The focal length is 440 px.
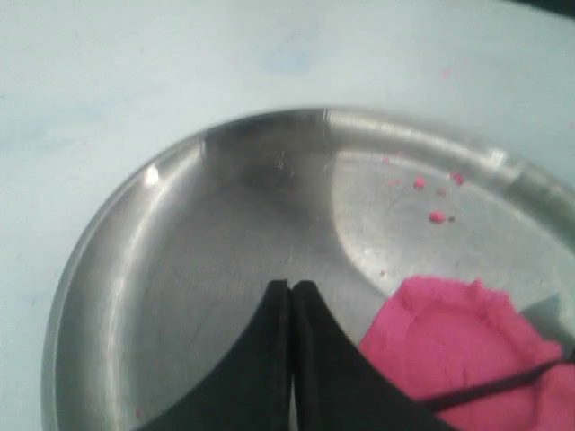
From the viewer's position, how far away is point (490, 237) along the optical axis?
22.5 cm

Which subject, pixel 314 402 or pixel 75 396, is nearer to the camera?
pixel 314 402

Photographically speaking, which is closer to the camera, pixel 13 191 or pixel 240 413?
pixel 240 413

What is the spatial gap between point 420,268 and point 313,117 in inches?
4.38

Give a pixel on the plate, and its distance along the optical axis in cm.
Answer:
[136,206], 19.4 cm

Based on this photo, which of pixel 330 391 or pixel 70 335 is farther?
pixel 70 335

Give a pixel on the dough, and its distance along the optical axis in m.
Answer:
(467, 333), 0.153 m

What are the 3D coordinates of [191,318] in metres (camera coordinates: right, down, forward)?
(-0.036, 0.047, 0.170)

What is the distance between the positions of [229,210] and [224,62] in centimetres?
16.3

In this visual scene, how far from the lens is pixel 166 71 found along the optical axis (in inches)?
12.31

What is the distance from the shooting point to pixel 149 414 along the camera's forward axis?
139mm

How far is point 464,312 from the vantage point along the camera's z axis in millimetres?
158

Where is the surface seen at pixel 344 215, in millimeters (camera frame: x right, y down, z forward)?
(30, 10, 225)

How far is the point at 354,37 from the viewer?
406 mm

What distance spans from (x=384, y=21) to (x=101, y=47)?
27.4cm

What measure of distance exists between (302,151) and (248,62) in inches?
4.76

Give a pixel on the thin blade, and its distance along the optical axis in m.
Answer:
[503, 385], 0.139 m

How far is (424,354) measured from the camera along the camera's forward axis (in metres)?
0.145

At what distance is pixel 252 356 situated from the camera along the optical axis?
8.0 centimetres

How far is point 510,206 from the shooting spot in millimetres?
245
